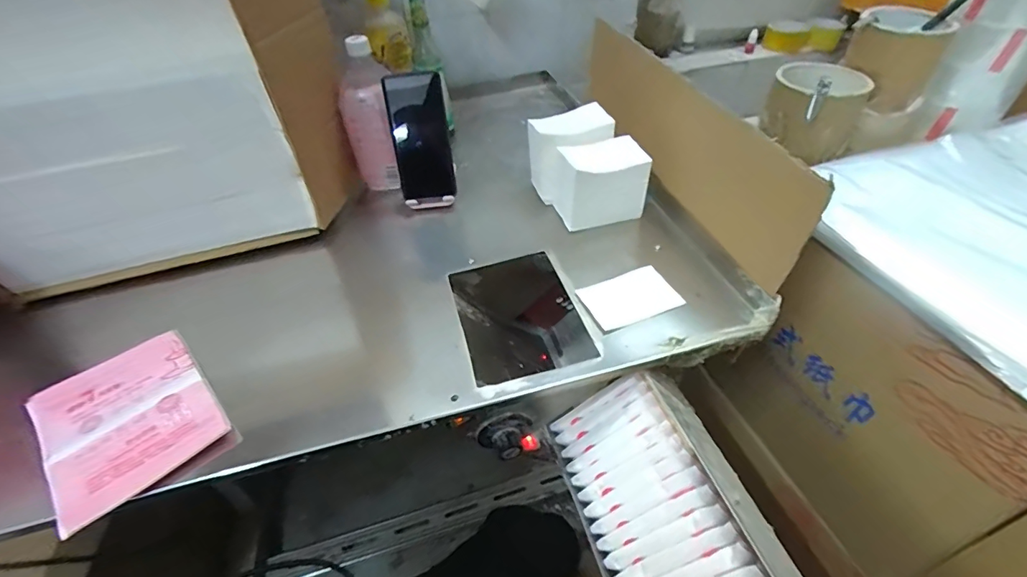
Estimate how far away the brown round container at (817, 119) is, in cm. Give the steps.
Edge pixels: (835, 63), (794, 157)
Physical size ~ 12.3 cm
Apparent size = sqrt((835 - 794)**2 + (157 - 63)**2) = 103 px
Focal length ~ 460 px
Depth = focal length * physical size / apparent size = 460 * 12.3 / 103 = 54.9 cm
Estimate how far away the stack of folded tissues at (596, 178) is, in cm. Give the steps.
Edge pixels: (555, 183), (648, 183)
Physical size ~ 12.2 cm
Apparent size = 648 - 555 = 93 px
Depth = focal length * physical size / apparent size = 460 * 12.2 / 93 = 60.3 cm
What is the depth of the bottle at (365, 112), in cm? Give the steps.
Edge pixels: (359, 34), (373, 191)
Physical size ~ 22.5 cm
Apparent size = sqrt((373 - 359)**2 + (191 - 34)**2) = 158 px
Depth = focal length * physical size / apparent size = 460 * 22.5 / 158 = 65.5 cm
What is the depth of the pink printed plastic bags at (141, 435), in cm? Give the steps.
Edge pixels: (46, 481), (210, 384)
Physical size ~ 17.3 cm
Apparent size = sqrt((210 - 46)**2 + (481 - 384)**2) = 191 px
Depth = focal length * physical size / apparent size = 460 * 17.3 / 191 = 41.7 cm
